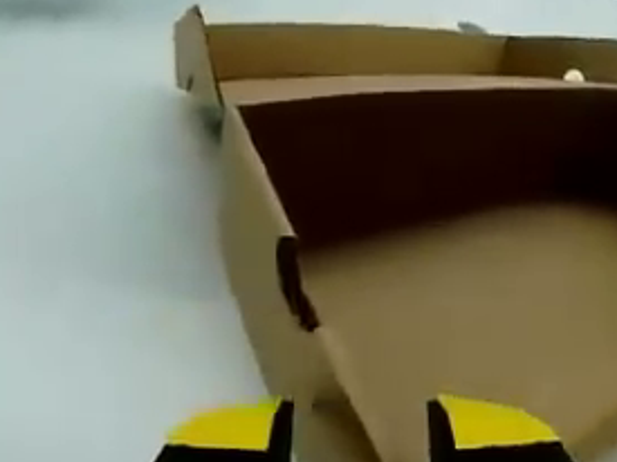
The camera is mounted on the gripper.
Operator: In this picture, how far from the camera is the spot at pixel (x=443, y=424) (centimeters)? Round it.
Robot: 10 cm
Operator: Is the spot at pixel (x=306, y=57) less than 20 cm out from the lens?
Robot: nope
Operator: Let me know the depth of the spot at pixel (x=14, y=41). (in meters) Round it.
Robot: 0.34 m
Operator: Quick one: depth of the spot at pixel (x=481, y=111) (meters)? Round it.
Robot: 0.21 m
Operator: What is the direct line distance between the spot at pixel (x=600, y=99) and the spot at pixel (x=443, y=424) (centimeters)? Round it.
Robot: 24 cm
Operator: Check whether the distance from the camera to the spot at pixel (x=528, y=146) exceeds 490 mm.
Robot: nope
